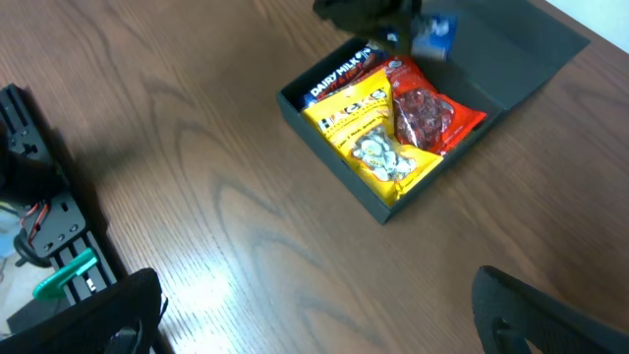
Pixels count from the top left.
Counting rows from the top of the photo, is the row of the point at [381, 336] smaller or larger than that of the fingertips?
larger
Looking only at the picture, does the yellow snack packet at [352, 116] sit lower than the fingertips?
no
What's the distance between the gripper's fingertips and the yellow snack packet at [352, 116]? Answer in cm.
30.2 cm
